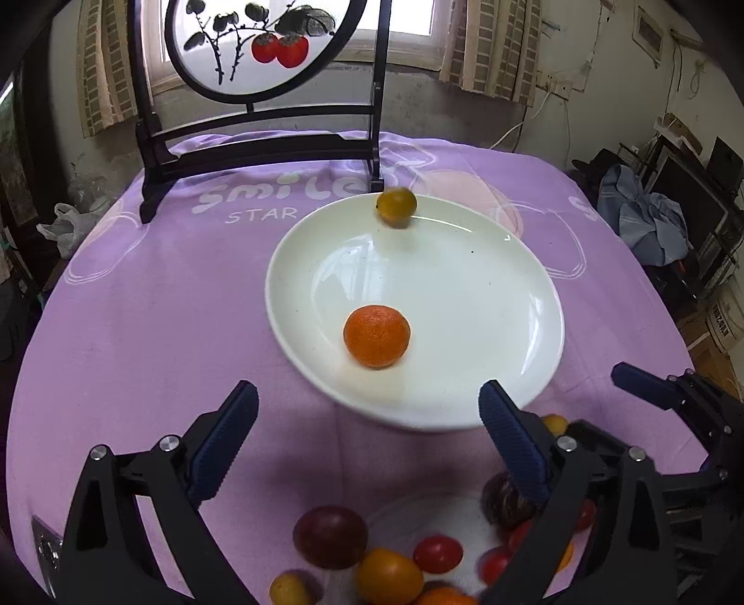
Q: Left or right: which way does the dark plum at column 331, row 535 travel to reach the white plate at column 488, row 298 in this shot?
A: right
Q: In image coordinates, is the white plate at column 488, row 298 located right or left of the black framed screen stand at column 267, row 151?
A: right
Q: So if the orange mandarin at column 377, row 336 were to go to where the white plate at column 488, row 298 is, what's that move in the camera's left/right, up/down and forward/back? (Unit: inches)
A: right 4.3, up 1.0 and forward 2.8
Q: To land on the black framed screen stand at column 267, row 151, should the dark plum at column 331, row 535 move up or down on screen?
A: up
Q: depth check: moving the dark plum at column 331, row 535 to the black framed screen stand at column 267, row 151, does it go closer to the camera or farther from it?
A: farther
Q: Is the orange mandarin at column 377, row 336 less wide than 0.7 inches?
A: No.
